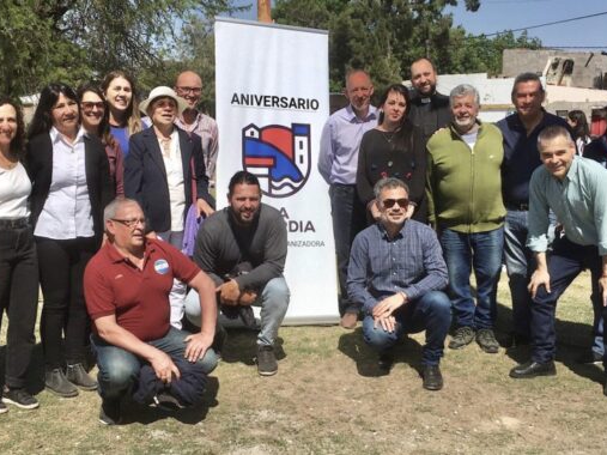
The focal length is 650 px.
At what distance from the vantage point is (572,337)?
538 cm

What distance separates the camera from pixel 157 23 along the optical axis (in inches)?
453

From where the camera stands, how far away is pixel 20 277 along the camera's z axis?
368 centimetres

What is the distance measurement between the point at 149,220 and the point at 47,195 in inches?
30.2

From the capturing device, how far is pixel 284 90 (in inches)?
217

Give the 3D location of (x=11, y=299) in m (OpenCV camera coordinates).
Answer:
(-1.70, 0.42, 3.70)

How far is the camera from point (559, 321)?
5790 millimetres

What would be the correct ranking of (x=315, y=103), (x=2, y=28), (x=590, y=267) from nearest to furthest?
(x=590, y=267)
(x=315, y=103)
(x=2, y=28)

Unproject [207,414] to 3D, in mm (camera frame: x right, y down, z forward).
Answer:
(-564, 1102, 3803)

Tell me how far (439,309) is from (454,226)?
0.85 meters

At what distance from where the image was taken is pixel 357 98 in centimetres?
534

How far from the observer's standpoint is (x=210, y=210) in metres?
4.77

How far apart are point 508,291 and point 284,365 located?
10.6ft

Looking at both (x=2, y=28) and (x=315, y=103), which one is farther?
(x=2, y=28)

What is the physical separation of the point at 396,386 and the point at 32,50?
732 centimetres

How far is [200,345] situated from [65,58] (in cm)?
741

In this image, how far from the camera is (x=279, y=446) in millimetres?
3410

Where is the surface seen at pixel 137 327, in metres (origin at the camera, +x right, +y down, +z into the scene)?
(-0.94, 0.57, 3.64)

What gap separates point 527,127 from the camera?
4798mm

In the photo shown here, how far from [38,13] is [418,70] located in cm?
680

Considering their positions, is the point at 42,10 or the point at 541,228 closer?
the point at 541,228

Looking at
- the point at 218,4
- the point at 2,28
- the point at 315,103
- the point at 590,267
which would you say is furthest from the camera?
the point at 218,4

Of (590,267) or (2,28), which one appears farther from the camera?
(2,28)
